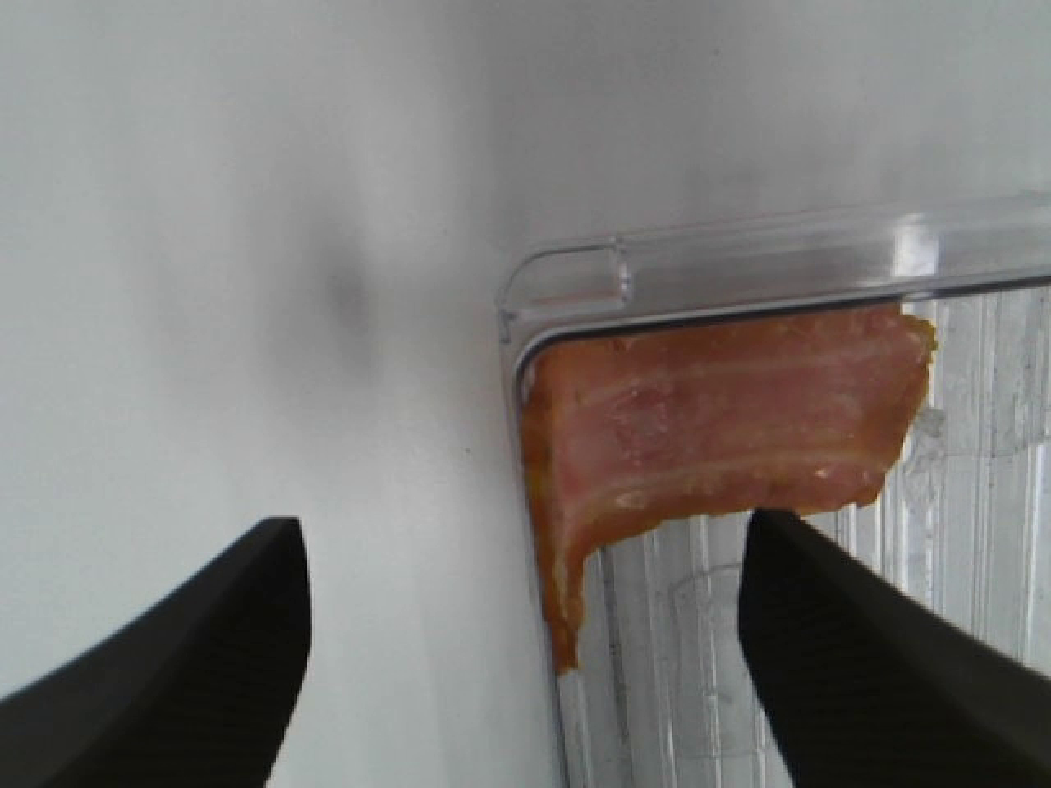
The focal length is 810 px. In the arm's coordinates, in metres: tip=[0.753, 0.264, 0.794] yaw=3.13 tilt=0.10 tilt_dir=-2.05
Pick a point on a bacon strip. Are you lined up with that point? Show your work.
Bacon strip: at (651, 427)
Going straight down, the gripper lands at: (504, 427)
Error right in the image ≈ 0.031 m
Error up in the image ≈ 0.001 m
Image right, in the arm's axes = (cos(yaw), sin(yaw)) = (cos(3.13), sin(3.13)) = (-1.000, 0.012)
Image up, in the arm's axes = (-sin(yaw), cos(yaw)) = (-0.012, -1.000)
Move = error right · image right + error up · image up = 0.031 · (-1.000, 0.012) + 0.001 · (-0.012, -1.000) = (-0.031, -0.001) m
New position = tip + move = (0.753, 0.264) + (-0.031, -0.001) = (0.722, 0.263) m
Distance to move = √((-0.031)² + (-0.001)²) = 0.031 m
Lined up (within 0.02 m)? 0.031 ≥ 0.02, so no
